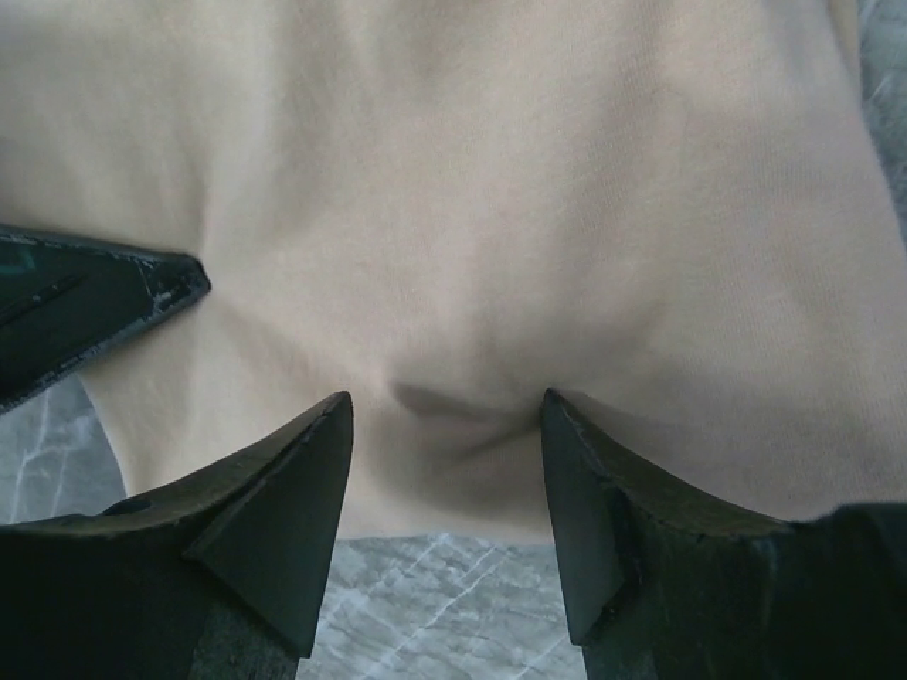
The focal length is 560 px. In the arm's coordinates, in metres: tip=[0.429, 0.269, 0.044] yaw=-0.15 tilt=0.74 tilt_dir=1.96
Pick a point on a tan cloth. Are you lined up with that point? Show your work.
Tan cloth: pixel (469, 186)
Where the gripper would land if lowered vertically: (466, 390)
Gap right in the image ≈ 0.001 m
Gap up in the image ≈ 0.057 m
Image right, in the arm's axes = (cos(yaw), sin(yaw)) = (cos(-0.15), sin(-0.15)) = (0.989, -0.149)
Image up, in the arm's axes = (-sin(yaw), cos(yaw)) = (0.149, 0.989)
Move = gap right × image right + gap up × image up = 0.001 × (0.989, -0.149) + 0.057 × (0.149, 0.989) = (0.009, 0.056) m
New position = tip + move = (0.429, 0.269) + (0.009, 0.056) = (0.438, 0.325) m
Length of the move = √(0.009² + 0.056²) = 0.057 m
Lined up (within 0.02 m)? 0.057 ≥ 0.02, so no
